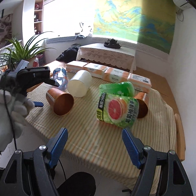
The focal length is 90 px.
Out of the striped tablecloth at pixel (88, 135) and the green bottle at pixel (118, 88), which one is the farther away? green bottle
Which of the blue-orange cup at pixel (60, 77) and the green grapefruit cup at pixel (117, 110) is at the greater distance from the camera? blue-orange cup
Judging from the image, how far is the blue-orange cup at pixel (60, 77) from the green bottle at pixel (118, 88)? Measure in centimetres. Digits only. 21.4
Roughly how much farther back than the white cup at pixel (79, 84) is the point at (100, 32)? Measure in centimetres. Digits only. 115.1
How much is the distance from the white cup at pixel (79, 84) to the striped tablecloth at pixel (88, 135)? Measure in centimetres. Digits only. 16.5
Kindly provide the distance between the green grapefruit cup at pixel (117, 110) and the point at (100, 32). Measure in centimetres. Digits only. 178.7
